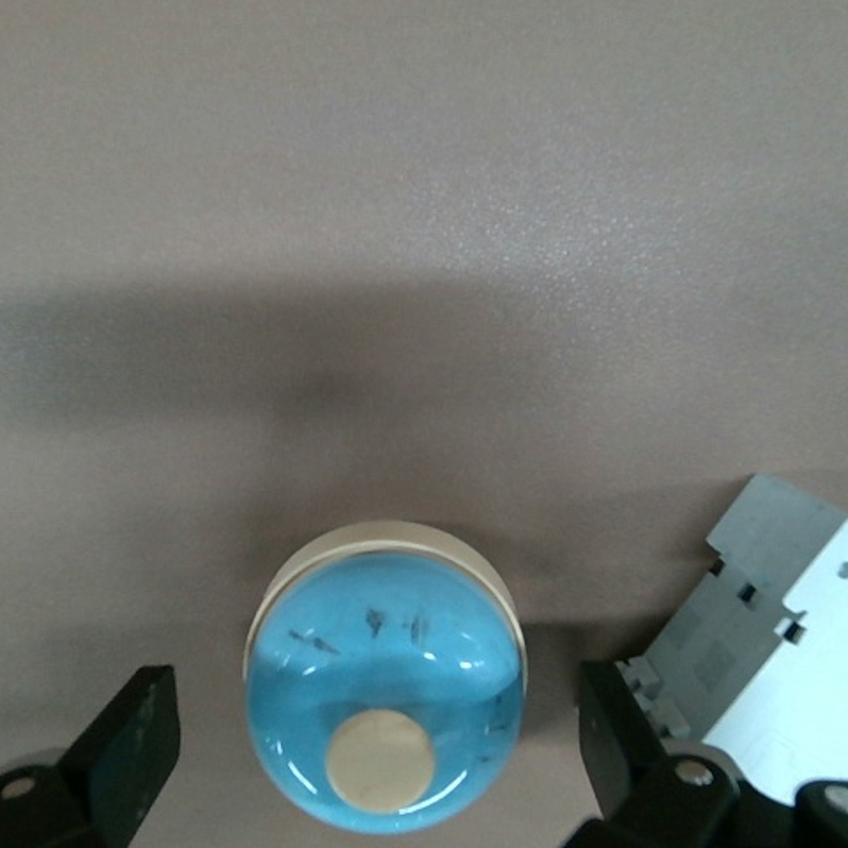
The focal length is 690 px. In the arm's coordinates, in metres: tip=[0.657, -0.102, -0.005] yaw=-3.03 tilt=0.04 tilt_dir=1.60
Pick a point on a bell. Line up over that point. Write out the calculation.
Bell: pixel (386, 681)
Going straight down, the gripper lands at: (377, 675)
Offset right in the image ≈ 0.004 m
Offset up in the image ≈ 0.019 m
Image right, in the arm's axes = (cos(yaw), sin(yaw)) = (cos(-3.03), sin(-3.03)) = (-0.994, -0.111)
Image up, in the arm's axes = (-sin(yaw), cos(yaw)) = (0.111, -0.994)
Move = offset right · image right + offset up · image up = 0.004 · (-0.994, -0.111) + 0.019 · (0.111, -0.994) = (-0.002, -0.019) m
Target = tip + move = (0.657, -0.102) + (-0.002, -0.019) = (0.655, -0.121) m
Length of the move = √((-0.002)² + (-0.019)²) = 0.019 m
Lined up before the move (within 0.02 m)? 0.019 < 0.02, so yes
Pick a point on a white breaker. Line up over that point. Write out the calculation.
White breaker: pixel (843, 656)
Going straight down, the gripper lands at: (377, 675)
Offset right in the image ≈ 0.088 m
Offset up in the image ≈ 0.022 m
Image right, in the arm's axes = (cos(yaw), sin(yaw)) = (cos(-3.03), sin(-3.03)) = (-0.994, -0.111)
Image up, in the arm's axes = (-sin(yaw), cos(yaw)) = (0.111, -0.994)
Move = offset right · image right + offset up · image up = 0.088 · (-0.994, -0.111) + 0.022 · (0.111, -0.994) = (-0.085, -0.032) m
Target = tip + move = (0.657, -0.102) + (-0.085, -0.032) = (0.572, -0.134) m
Length of the move = √((-0.085)² + (-0.032)²) = 0.091 m
Lined up before the move (within 0.02 m)? 0.091 ≥ 0.02, so no
